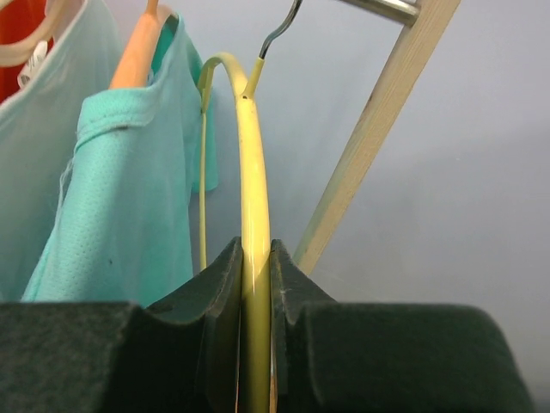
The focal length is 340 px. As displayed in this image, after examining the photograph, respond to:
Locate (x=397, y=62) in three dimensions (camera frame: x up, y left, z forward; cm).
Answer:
(7.2, -6.4, 16.9)

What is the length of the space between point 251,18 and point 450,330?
1.274 feet

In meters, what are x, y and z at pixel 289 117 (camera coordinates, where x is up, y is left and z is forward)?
(0.102, -0.020, 0.392)

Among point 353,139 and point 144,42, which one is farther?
point 353,139

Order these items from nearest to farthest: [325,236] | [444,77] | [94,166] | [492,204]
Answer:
[94,166] → [325,236] → [444,77] → [492,204]

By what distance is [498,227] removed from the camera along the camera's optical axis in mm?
371

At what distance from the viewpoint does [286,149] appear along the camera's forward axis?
41.1cm

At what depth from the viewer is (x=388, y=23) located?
316mm

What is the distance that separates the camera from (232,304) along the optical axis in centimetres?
9.4

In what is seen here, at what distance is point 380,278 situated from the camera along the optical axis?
1.500ft

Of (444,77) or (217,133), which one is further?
(217,133)

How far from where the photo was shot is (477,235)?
383 millimetres

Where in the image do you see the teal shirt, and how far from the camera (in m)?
(112,198), 0.113 m

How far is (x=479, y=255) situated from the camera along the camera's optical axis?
0.394 meters

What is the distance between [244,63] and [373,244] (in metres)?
0.274

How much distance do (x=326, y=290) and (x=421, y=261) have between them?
144mm

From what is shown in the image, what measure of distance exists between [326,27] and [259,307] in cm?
31.4

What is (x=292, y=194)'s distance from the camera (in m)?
0.437
